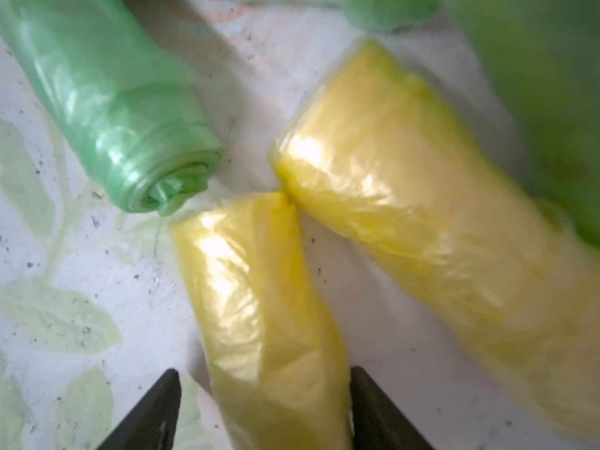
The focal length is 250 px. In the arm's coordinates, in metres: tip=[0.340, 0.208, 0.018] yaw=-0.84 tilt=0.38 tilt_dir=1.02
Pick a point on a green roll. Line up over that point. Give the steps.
Green roll: pixel (113, 88)
Going straight down, the gripper lands at: (266, 370)
Offset right in the picture ≈ -0.035 m
Offset up in the picture ≈ 0.087 m
Picture right, in the arm's axes = (cos(yaw), sin(yaw)) = (cos(-0.84), sin(-0.84)) = (0.667, -0.745)
Picture up, in the arm's axes = (-sin(yaw), cos(yaw)) = (0.745, 0.667)
Move = offset right * picture right + offset up * picture up = -0.035 * (0.667, -0.745) + 0.087 * (0.745, 0.667) = (0.041, 0.084) m
Target = tip + move = (0.340, 0.208) + (0.041, 0.084) = (0.381, 0.292) m
Distance to move = sqrt(0.041^2 + 0.084^2) = 0.093 m
Lined up already (within 0.02 m)? 0.093 >= 0.02, so no
